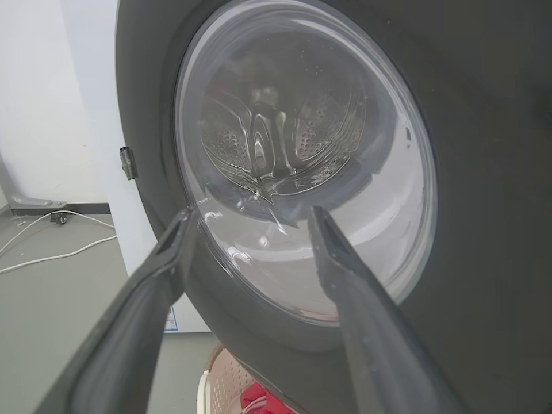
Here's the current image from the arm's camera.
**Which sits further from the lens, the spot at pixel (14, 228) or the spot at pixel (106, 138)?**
the spot at pixel (14, 228)

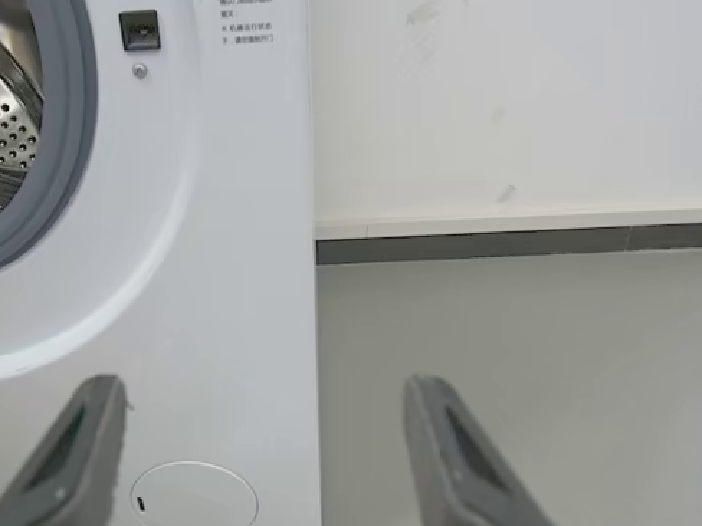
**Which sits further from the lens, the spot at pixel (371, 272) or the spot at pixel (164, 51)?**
the spot at pixel (371, 272)

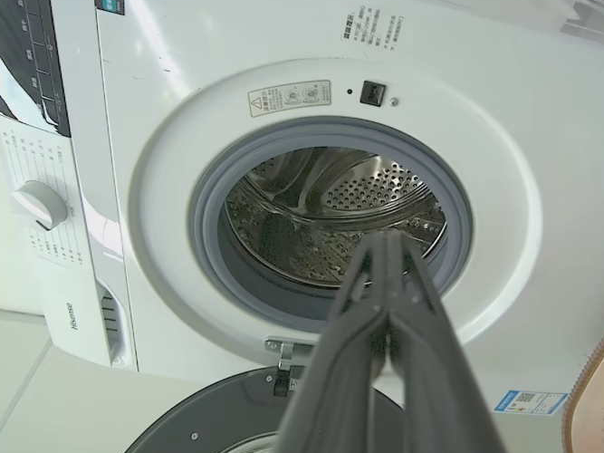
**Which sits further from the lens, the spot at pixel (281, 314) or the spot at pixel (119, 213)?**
the spot at pixel (281, 314)

